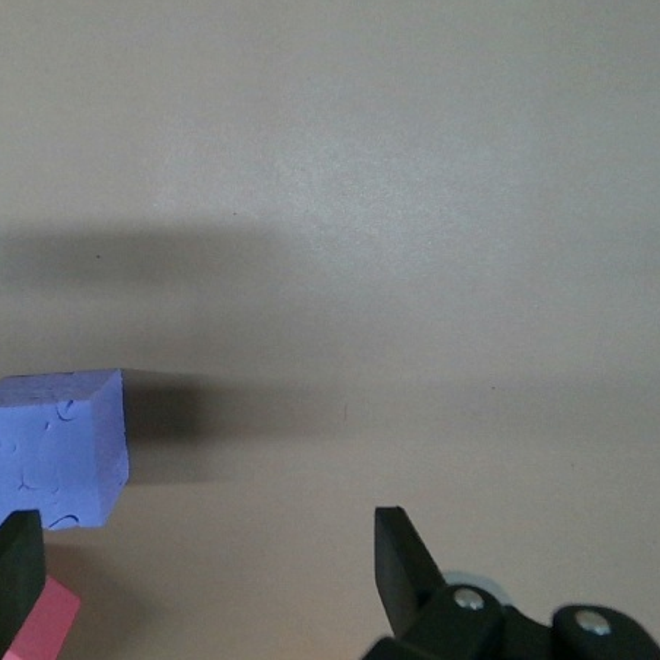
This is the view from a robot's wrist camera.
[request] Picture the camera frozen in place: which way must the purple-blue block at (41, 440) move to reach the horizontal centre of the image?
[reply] right
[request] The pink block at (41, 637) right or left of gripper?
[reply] left
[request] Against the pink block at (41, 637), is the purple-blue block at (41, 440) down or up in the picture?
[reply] up
